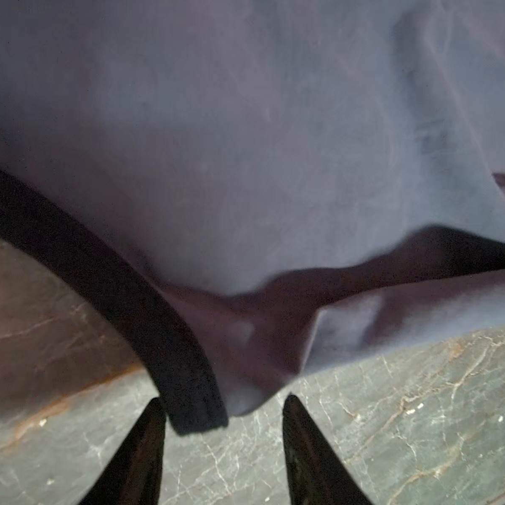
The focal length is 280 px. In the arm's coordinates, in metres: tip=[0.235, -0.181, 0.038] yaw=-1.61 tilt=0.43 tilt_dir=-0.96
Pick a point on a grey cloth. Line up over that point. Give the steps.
Grey cloth: pixel (354, 174)
Going straight down, the gripper lands at: (204, 367)
Error right in the picture ≈ 0.063 m
Error up in the picture ≈ 0.073 m
Picture right, in the arm's axes = (cos(yaw), sin(yaw)) = (cos(-1.61), sin(-1.61)) = (-0.039, -0.999)
Picture up, in the arm's axes = (-sin(yaw), cos(yaw)) = (0.999, -0.039)
Move = error right · picture right + error up · picture up = 0.063 · (-0.039, -0.999) + 0.073 · (0.999, -0.039) = (0.070, -0.066) m
Goal = tip + move = (0.235, -0.181) + (0.070, -0.066) = (0.305, -0.247) m
Distance to move = √(0.070² + (-0.066)²) = 0.096 m
Lined up before the move (within 0.02 m)? 0.096 ≥ 0.02, so no
